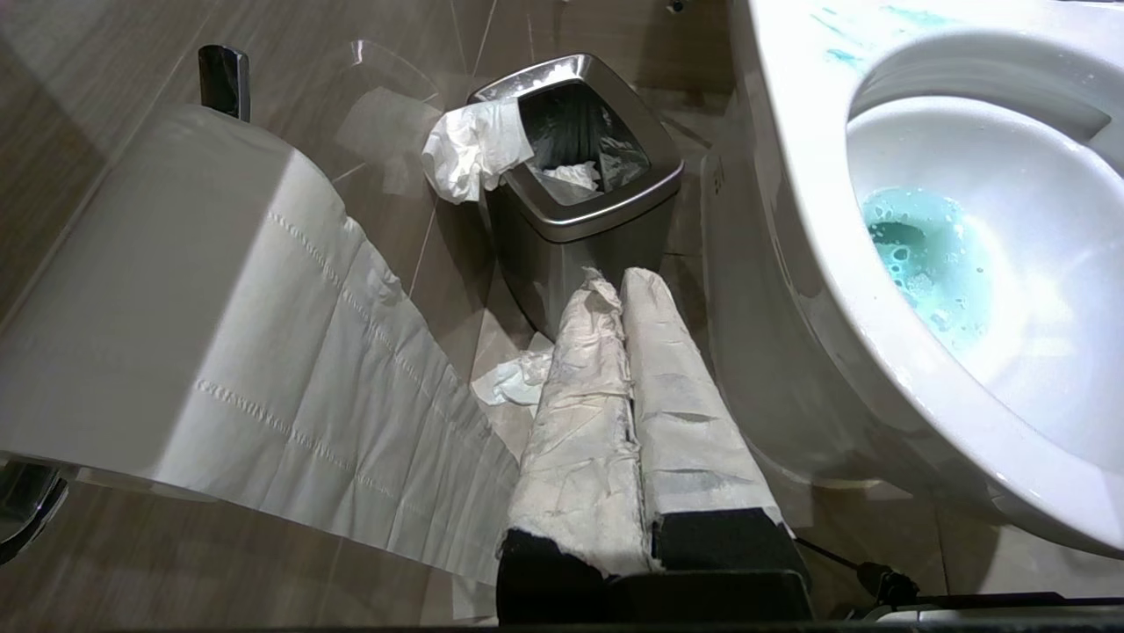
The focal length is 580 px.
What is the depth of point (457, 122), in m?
0.592
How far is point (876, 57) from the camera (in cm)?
47.1
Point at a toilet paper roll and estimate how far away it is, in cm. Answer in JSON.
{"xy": [224, 363], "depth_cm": 15.9}
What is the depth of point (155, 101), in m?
0.236
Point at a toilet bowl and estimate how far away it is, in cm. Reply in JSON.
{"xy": [915, 165], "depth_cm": 57.2}
